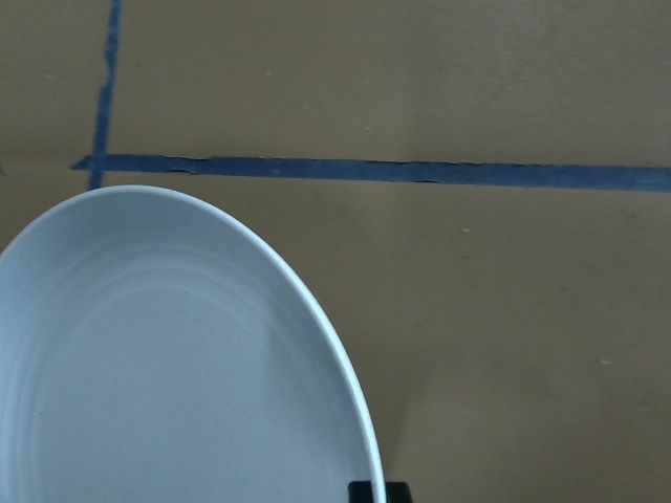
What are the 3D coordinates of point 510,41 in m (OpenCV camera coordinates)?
(0.079, -0.095, 0.220)

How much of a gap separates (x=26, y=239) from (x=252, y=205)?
3.93 inches

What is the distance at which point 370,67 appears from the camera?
237mm

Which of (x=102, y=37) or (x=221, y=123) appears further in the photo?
(x=102, y=37)

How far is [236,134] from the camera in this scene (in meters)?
0.255

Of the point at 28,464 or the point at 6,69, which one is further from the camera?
the point at 6,69

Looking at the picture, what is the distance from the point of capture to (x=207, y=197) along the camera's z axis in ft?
0.842

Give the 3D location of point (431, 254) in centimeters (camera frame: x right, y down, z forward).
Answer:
(4.3, 0.2, 22.0)

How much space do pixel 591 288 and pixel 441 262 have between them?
0.203ft

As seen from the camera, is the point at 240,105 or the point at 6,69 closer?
the point at 240,105

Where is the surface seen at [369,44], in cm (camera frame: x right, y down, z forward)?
(1.6, -10.1, 23.9)

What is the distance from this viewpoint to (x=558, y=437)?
7.78 inches

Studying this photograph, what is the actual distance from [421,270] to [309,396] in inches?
3.01

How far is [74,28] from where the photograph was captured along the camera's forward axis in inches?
11.48

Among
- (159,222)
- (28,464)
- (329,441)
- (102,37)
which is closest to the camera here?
(329,441)

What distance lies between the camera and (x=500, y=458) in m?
0.203

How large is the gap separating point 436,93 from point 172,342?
6.39 inches

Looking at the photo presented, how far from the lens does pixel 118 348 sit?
210 mm

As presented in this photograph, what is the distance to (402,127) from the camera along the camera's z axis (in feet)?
0.756

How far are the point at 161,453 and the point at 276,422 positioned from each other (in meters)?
0.054

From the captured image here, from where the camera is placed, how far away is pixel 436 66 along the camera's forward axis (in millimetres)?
228

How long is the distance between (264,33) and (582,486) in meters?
0.258

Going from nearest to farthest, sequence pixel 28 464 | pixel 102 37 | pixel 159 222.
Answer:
pixel 159 222
pixel 28 464
pixel 102 37
